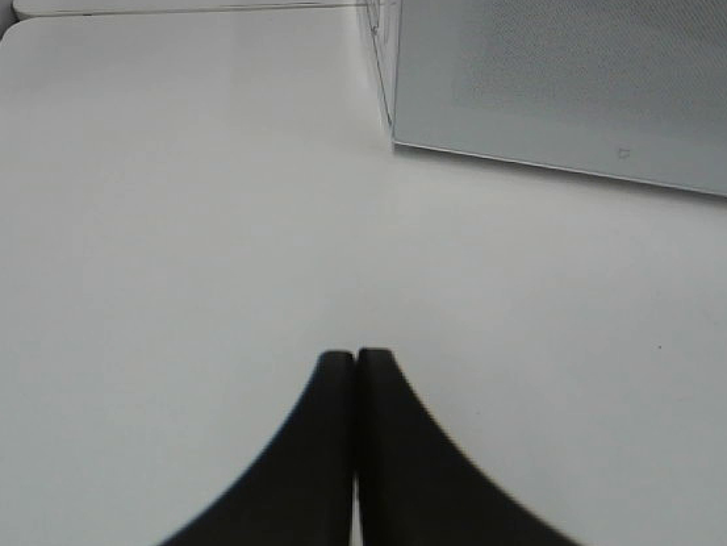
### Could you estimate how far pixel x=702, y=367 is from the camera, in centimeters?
~40.1 cm.

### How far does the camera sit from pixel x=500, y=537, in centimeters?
~6.6 cm.

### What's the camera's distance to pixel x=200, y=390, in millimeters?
~394 mm.

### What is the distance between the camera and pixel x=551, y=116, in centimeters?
~45.7 cm.

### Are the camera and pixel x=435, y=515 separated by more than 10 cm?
No.

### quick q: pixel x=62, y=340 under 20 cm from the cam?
No.

